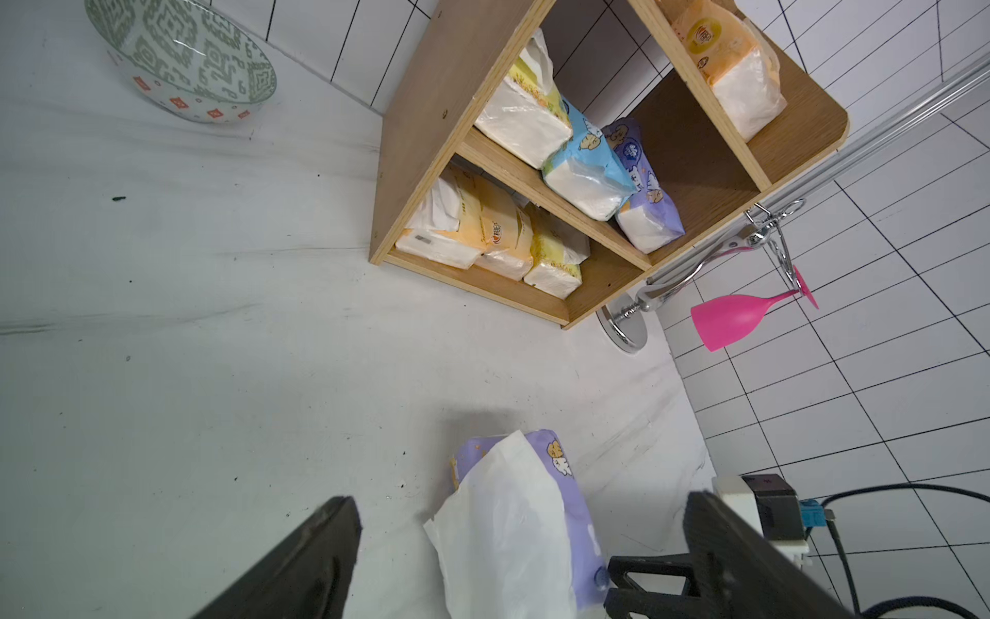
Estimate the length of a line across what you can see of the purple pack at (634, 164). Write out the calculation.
Actual span ≈ 14.1 cm
Edges: (615, 120), (661, 225)
Span in pixels = sqrt((661 - 615)^2 + (225 - 120)^2) = 115 px
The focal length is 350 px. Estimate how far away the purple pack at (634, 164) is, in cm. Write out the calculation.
Depth = focal length * actual span / span in pixels = 350 * 14.1 / 115 = 42.9 cm
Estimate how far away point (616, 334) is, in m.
0.651
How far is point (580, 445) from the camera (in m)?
0.468
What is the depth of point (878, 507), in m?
0.571
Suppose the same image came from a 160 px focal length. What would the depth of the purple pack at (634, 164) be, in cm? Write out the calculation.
Depth = focal length * actual span / span in pixels = 160 * 14.1 / 115 = 19.6 cm
